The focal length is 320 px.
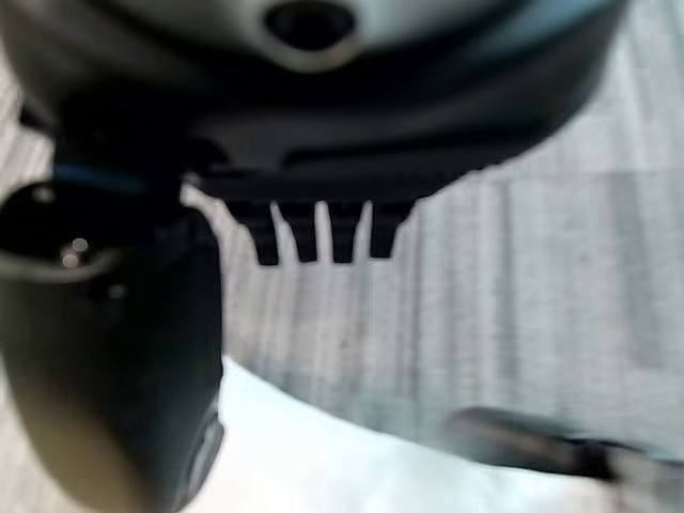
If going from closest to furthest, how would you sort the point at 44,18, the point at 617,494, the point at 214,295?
the point at 44,18 → the point at 214,295 → the point at 617,494

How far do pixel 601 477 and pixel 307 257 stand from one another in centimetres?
30.2

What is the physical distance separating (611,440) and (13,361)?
462 millimetres

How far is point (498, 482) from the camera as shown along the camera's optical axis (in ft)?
0.87

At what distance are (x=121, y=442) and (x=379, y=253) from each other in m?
0.11

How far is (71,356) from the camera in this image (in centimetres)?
6.1

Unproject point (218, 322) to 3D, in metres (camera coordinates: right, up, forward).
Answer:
(-0.037, -0.016, 0.097)

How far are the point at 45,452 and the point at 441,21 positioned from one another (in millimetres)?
119

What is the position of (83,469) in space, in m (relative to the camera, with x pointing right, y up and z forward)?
(-0.063, -0.050, 0.078)

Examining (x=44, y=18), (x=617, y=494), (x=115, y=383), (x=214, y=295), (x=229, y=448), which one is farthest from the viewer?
(x=229, y=448)

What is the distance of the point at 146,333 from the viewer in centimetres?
6.7

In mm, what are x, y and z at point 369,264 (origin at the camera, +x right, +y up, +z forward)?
(44, 5, 506)

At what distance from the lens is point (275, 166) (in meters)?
0.06

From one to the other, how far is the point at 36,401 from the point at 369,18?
9.2cm

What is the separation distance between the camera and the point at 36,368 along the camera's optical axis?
60mm

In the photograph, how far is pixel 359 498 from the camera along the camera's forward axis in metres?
0.28

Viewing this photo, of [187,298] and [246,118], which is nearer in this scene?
[246,118]

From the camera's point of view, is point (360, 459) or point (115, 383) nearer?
point (115, 383)

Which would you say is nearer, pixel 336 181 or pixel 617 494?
pixel 336 181

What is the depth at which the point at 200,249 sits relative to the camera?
3.13 inches

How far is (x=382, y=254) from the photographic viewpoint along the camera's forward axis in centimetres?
14.7

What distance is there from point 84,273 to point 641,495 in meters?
0.34

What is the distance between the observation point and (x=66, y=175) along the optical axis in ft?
0.19
